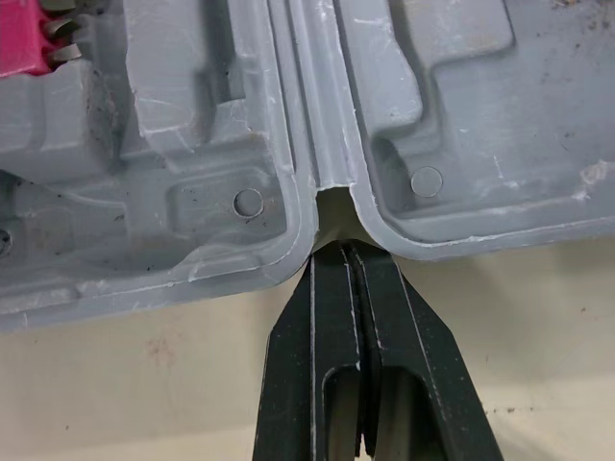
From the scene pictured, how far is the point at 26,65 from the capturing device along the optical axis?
0.322 feet

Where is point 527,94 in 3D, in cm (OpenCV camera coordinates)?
(5.7, -3.6, 9.7)

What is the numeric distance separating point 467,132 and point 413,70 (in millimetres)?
21

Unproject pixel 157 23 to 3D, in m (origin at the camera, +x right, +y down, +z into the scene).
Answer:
(-0.038, -0.053, 0.094)

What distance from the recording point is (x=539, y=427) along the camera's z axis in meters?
0.10

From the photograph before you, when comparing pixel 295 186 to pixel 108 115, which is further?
pixel 108 115

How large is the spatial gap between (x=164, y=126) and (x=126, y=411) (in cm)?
8.7

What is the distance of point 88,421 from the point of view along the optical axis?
0.378ft

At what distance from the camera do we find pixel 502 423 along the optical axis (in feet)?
0.33

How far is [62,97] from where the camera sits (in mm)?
96

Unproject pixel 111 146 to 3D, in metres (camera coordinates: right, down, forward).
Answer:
(-0.054, -0.023, 0.103)

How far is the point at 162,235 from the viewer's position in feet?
0.34

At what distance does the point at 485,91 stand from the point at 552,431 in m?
0.09

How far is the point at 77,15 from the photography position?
0.353 feet

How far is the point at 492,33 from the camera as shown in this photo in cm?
9.5

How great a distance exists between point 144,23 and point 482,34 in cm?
8.7

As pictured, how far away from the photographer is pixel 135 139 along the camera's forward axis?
0.344 ft

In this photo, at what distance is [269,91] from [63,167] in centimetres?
6.2

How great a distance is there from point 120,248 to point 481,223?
9.3cm
